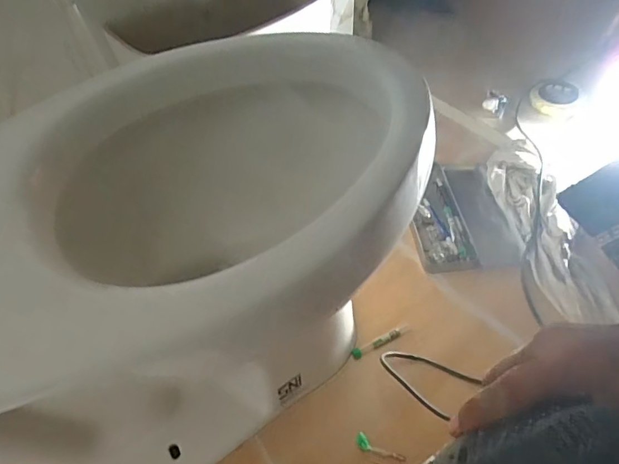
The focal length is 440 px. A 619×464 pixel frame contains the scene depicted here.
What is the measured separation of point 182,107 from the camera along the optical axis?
0.543 metres

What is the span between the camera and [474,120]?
2.853 ft

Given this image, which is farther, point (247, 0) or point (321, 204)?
point (247, 0)

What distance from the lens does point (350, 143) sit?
21.15 inches

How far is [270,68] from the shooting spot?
51.2 cm

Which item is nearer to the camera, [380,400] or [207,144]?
[207,144]

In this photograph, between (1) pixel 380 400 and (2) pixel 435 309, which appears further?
(2) pixel 435 309

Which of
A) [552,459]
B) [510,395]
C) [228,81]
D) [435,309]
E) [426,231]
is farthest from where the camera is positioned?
[426,231]

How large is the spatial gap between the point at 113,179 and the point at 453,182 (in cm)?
71.7

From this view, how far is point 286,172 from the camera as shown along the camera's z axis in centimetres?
57.7

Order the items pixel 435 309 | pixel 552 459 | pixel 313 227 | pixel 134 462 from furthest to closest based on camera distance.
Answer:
pixel 435 309
pixel 134 462
pixel 313 227
pixel 552 459

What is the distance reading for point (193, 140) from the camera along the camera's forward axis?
0.564m

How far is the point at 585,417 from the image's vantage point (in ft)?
0.783

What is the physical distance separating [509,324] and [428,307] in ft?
0.414

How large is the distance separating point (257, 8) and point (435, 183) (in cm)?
56.5

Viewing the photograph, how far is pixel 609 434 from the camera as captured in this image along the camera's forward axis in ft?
0.764

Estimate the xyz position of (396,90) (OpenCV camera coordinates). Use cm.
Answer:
(9.4, -15.4, 48.3)

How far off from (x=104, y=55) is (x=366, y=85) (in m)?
0.503

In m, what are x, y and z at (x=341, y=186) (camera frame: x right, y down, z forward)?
(0.042, -0.058, 0.571)

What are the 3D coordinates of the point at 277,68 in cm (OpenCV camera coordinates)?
(-3.7, -18.8, 51.2)

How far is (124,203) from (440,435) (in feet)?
1.719

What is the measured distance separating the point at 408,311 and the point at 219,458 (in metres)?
0.356

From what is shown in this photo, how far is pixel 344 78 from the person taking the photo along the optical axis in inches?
19.57
